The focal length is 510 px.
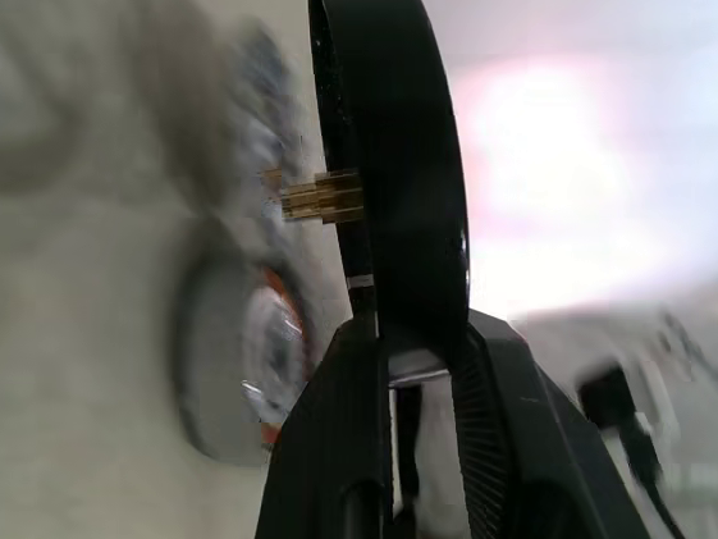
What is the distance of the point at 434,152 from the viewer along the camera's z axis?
7.5 cm

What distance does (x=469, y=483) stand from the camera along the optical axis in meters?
0.078

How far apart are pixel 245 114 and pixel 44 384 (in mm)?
137

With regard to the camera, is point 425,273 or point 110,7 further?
point 110,7

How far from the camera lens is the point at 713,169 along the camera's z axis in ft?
2.918

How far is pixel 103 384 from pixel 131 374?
0.013 metres

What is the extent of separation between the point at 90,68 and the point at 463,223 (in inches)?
5.83

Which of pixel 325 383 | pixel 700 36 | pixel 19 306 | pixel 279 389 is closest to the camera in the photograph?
pixel 325 383

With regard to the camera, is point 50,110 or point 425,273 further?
point 50,110

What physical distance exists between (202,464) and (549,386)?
0.174m

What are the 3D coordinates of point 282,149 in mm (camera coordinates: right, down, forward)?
(-38, -60, 256)

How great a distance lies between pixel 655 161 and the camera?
0.898 metres

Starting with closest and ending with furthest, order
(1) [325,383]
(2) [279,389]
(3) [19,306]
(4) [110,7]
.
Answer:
(1) [325,383] → (3) [19,306] → (4) [110,7] → (2) [279,389]

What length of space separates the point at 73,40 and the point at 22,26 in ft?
0.073

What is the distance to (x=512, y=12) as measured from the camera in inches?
33.80

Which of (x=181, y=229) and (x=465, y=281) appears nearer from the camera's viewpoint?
(x=465, y=281)

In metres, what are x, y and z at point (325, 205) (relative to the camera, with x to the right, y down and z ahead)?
(-0.007, -0.013, 0.107)

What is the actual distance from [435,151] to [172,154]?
0.162 meters

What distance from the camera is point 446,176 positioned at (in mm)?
75

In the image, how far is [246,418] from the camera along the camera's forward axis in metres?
0.199

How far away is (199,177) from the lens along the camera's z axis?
22.2 centimetres

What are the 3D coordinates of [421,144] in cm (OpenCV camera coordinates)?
(0.9, -1.8, 7.5)

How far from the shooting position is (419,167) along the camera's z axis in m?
0.075
